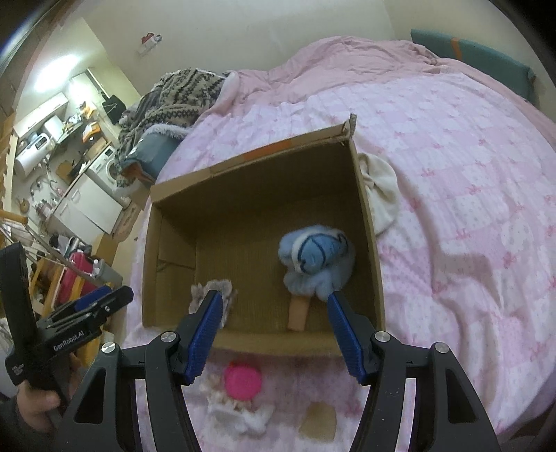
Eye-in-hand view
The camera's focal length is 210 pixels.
- the spot at <363, 69> vs the spot at <291, 128> nearer: spot at <291, 128>
- distance camera to the spot at <338, 152> (millimeters): 192
- camera distance difference the spot at <352, 85> vs the spot at <350, 310> (millimeters): 564
- more distant of the spot at <300, 330> / the spot at <256, 236>: spot at <256, 236>
- Distance (the spot at <338, 152>, the spot at <350, 310>) (millimeters): 158
- dist the spot at <300, 330> to the spot at <363, 69> (millimeters): 1143
